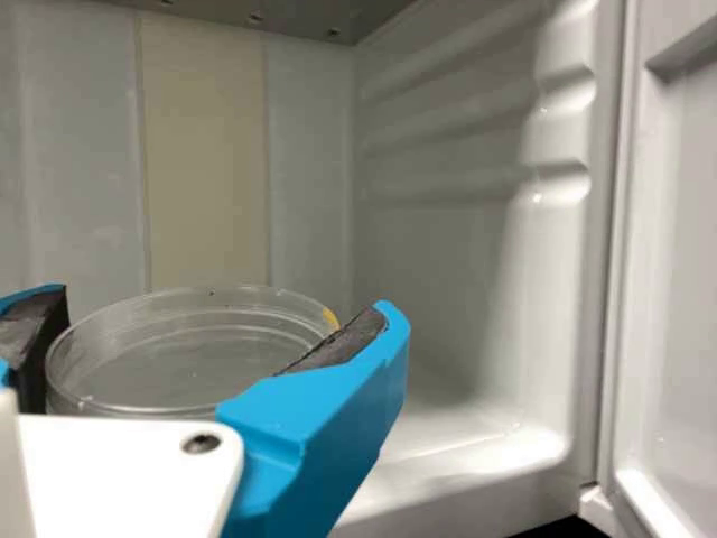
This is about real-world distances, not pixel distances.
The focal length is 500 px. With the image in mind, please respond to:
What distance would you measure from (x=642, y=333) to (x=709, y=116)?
3.60 inches

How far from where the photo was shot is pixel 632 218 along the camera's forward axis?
0.222m

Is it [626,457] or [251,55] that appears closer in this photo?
[626,457]

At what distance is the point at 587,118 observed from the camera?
23.3 centimetres

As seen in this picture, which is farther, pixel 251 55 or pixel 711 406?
pixel 251 55

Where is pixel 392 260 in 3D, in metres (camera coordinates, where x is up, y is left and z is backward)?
(0.006, -0.028, -0.409)

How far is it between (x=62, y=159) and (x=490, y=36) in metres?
0.304

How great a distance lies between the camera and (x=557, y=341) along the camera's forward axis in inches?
9.95

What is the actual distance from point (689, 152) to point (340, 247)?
0.995 feet

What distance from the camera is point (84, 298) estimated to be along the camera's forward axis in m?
0.384

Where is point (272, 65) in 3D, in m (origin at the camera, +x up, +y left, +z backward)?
(0.169, 0.071, -0.423)

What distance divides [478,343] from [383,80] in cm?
22.8

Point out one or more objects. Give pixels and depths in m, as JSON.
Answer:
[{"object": "ridged inner side wall", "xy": [459, 191], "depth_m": 0.325}]

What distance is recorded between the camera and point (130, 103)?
1.254 ft

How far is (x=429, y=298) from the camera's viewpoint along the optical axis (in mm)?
363

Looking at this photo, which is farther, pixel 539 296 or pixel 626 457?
pixel 539 296

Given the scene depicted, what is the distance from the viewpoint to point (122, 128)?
1.253 feet

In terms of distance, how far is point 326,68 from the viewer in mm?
441
